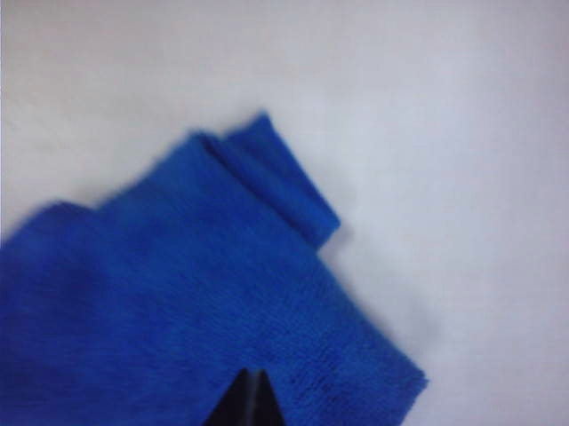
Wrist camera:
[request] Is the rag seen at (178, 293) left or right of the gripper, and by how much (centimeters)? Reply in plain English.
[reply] The left-right offset of the rag with respect to the end effector is 3.4 cm to the left.
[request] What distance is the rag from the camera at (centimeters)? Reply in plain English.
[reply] Measured from the camera, the rag is 15.1 cm away.
